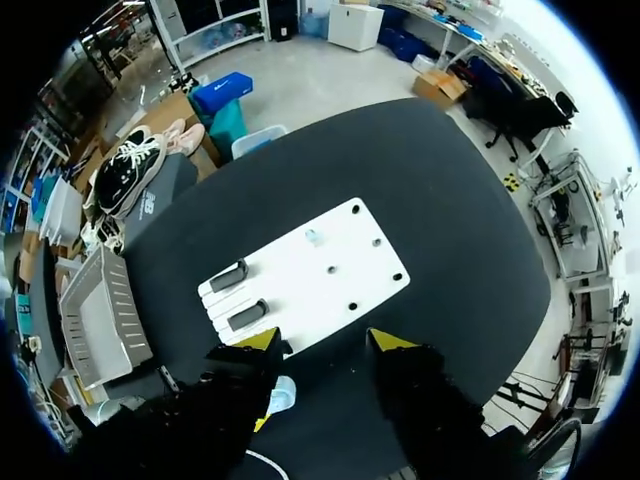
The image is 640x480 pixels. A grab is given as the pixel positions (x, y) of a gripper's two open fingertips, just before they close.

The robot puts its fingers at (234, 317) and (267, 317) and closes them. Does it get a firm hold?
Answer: No

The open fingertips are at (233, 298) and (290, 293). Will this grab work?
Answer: No

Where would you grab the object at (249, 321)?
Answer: [[245, 301], [260, 327]]

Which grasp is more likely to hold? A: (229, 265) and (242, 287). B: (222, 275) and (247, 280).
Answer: A

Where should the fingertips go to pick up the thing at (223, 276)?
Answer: [[228, 265], [240, 290]]

